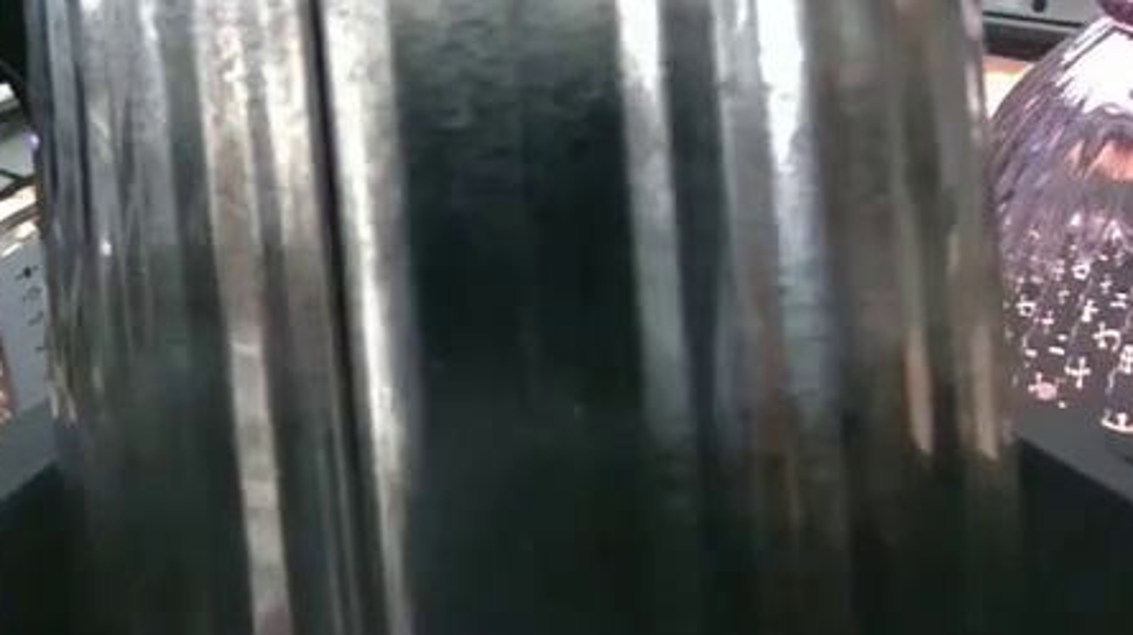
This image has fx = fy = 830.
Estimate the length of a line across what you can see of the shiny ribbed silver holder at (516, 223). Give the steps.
True size ~ 7.4 cm
Edge pixels: (47, 214), (986, 214)
Size in the image = 986 - 47 = 939 px
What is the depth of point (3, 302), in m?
0.247
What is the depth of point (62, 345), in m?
0.069
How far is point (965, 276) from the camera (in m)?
0.061
